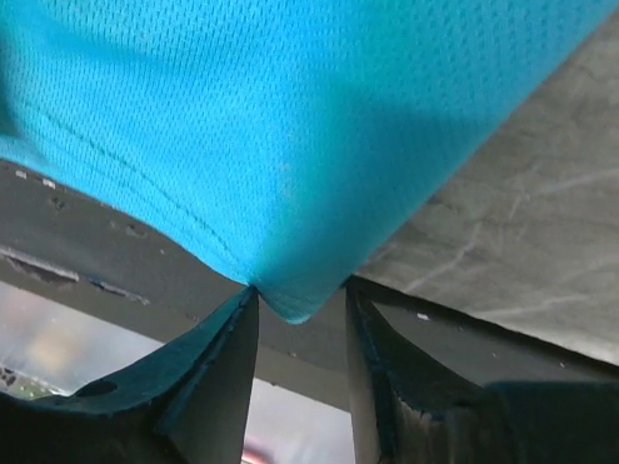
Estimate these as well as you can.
Operator: For this image, determine the depth of the surface at [145, 210]. In inches, please. Reply in plain English.
Robot: Roughly 5.8 inches from the viewpoint.
Operator: What is the depth value of the surface at [515, 18]? In inches, please. Reply in plain English.
Robot: Around 2.7 inches.
Operator: how far away is the surface at [393, 380] from the camera in this shot
In inches, please. Reply in plain English.
Robot: Around 3.1 inches.
Operator: How far apart are the surface at [393, 380] and the surface at [239, 63] in real space, point to point? In inches, please. Reply in plain English.
Robot: roughly 2.5 inches
